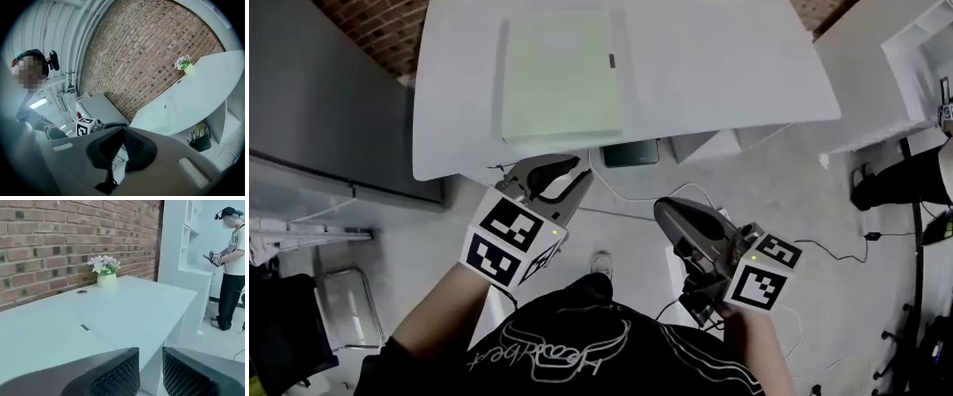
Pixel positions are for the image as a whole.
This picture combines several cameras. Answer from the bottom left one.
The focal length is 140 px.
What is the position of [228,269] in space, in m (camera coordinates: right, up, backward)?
(1.152, 0.294, -1.182)

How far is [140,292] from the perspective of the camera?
789 millimetres

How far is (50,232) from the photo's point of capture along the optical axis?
636 mm

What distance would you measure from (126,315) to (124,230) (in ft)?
2.54

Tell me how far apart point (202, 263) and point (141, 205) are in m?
1.64

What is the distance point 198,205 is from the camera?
4.893ft

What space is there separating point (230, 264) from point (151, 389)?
142.2 cm

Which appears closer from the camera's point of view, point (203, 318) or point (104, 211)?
point (104, 211)

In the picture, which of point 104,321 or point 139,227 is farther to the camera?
point 139,227

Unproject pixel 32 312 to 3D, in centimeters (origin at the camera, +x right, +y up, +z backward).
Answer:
(-38.4, -6.9, -56.1)

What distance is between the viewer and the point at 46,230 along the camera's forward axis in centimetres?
61.9

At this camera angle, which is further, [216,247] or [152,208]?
[216,247]

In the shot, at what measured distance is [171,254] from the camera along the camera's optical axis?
4.533 feet

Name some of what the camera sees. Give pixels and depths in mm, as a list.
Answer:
- person (236, 266): 1094 mm

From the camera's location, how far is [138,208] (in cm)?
105.9

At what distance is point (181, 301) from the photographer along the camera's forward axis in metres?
0.67

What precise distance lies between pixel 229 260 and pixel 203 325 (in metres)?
0.93

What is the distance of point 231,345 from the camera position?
121.2 cm
